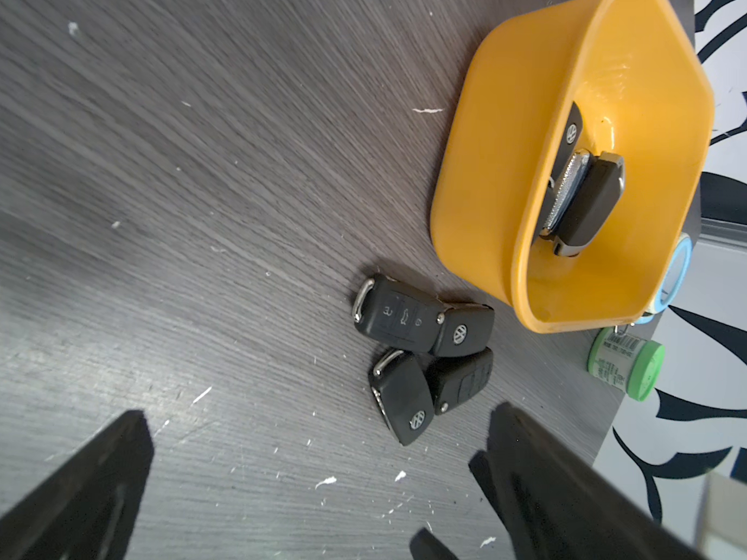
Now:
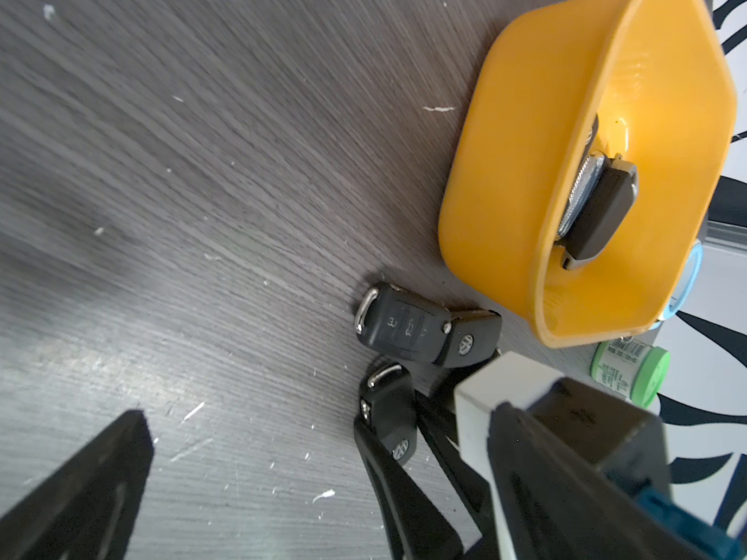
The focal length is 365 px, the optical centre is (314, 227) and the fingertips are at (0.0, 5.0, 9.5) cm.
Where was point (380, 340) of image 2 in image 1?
[376, 329]
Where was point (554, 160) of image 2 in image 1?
[531, 158]
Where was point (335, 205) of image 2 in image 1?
[331, 201]
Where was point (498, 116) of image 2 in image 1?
[482, 117]
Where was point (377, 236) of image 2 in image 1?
[371, 230]
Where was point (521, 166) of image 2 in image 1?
[503, 162]
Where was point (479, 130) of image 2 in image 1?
[465, 130]
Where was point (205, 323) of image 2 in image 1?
[212, 311]
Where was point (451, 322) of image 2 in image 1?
[444, 313]
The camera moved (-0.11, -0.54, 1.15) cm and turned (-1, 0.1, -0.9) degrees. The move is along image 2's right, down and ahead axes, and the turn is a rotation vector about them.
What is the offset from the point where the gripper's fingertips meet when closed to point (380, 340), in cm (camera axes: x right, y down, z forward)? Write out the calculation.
Match in image 1: (376, 329)
Lens distortion: small
Without the rotation = (376, 329) rotated by (1, -0.1, 0.9) degrees = (374, 323)
Parallax in y = 323 − 340 = -17 px
Pixels from centre = 323 − 227 = 96 px
Depth = (focal length × move down − pixels from centre × move ahead) / parallax = (365 × (-0.54) − 96 × 1.15) / (-17) = (-197.1 − 110.4) / (-17) = -307.5 / (-17) = 18.1 cm
Right of the camera ≈ 3.2 cm
Down from the camera ≈ 5.3 cm
Offset = (right, down, depth) − fingertips = (3.2, 5.3, 18.1) − (0.0, 5.0, 9.5) = (3.2, 0.3, 8.6) cm
Between the fingers? no
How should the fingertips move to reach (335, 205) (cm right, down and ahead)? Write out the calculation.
Match in image 1: (331, 201)
Lens distortion: small
Without the rotation = (331, 201) rotated by (1, -0.1, 0.9) degrees = (331, 195)
Parallax in y = 195 − 205 = -10 px
Pixels from centre = 195 − 227 = -32 px
Depth = (focal length × move down − pixels from centre × move ahead) / parallax = (365 × (-0.54) − (-32) × 1.15) / (-10) = (-197.1 − (-36.8)) / (-10) = -160.3 / (-10) = 16.0 cm
Right of the camera = (x − centre x) × depth / focal length = (335 − 314) × 16.0 / 365 = 0.9 cm
Down from the camera = (y − centre y) × depth / focal length = (205 − 227) × 16.0 / 365 = -1.0 cm
Offset = (right, down, depth) − fingertips = (0.9, -1.0, 16.0) − (0.0, 5.0, 9.5) = (0.9, -6.0, 6.5) cm
Between the fingers? no
